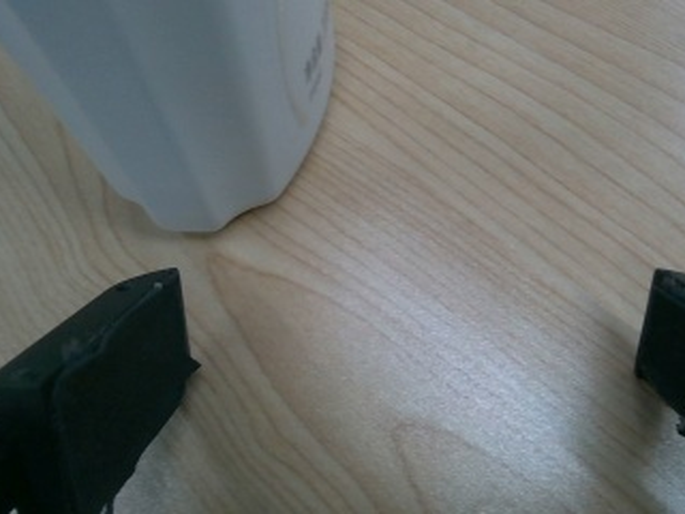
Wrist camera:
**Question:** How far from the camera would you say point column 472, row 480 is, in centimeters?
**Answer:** It's roughly 8.7cm from the lens.

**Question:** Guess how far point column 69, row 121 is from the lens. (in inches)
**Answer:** Point column 69, row 121 sits about 3.4in away.

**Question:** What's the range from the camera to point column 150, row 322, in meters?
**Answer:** Maybe 0.074m.

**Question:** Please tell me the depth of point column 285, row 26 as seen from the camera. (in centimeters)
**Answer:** About 8.8cm from the camera.

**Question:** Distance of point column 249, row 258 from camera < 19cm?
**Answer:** Yes

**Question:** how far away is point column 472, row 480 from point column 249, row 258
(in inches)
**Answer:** About 2.6in, straight-line.

